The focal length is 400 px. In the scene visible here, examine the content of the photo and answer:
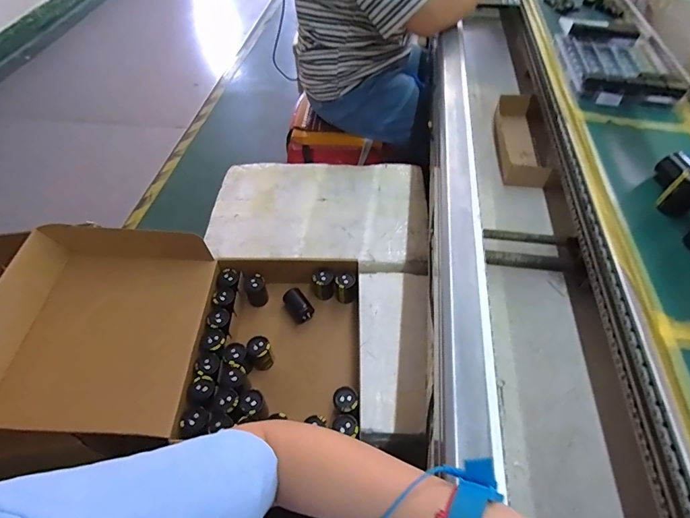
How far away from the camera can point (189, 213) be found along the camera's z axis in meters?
1.80

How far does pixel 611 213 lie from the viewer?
504mm

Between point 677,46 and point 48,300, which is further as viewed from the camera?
point 677,46

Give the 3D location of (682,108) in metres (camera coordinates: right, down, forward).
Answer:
(0.558, -0.248, 0.663)

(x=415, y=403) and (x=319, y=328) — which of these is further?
(x=319, y=328)

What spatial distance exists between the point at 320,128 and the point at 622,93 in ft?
2.33

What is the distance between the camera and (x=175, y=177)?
1817 millimetres

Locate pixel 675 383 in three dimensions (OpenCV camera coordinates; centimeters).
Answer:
(29.9, 11.2, 36.3)

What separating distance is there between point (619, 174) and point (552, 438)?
0.37 m

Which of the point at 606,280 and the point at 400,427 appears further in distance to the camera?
the point at 400,427

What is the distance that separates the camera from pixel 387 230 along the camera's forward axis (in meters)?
0.80

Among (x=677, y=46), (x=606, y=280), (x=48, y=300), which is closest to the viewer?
(x=606, y=280)

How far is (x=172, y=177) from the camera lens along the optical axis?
1.81 meters

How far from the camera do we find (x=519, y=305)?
21.77 inches

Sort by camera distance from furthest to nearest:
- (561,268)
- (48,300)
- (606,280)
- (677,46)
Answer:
(677,46) → (48,300) → (561,268) → (606,280)

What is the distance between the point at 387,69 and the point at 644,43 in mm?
536

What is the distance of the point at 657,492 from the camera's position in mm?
353

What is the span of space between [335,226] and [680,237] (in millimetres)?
536

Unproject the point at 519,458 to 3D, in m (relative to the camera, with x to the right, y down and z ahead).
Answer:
(0.188, 0.215, 0.433)

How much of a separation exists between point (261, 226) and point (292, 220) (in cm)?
6.4

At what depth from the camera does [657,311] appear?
0.41m

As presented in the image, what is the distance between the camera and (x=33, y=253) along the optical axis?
0.61m

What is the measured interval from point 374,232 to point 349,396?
0.35 meters
